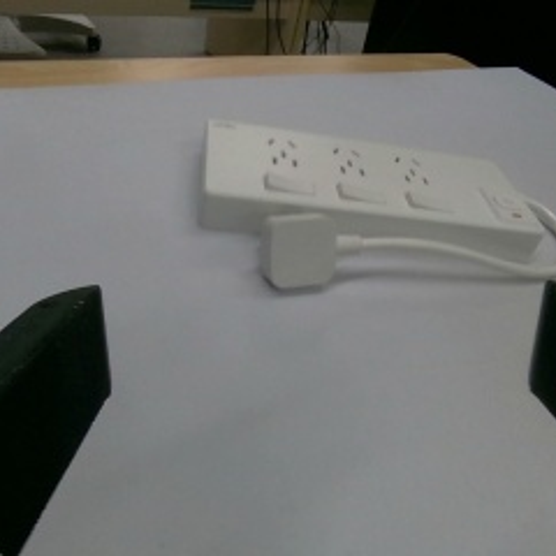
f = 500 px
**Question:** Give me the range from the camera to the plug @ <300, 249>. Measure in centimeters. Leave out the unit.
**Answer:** 24.9

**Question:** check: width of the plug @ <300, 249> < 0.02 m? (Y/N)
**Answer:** N

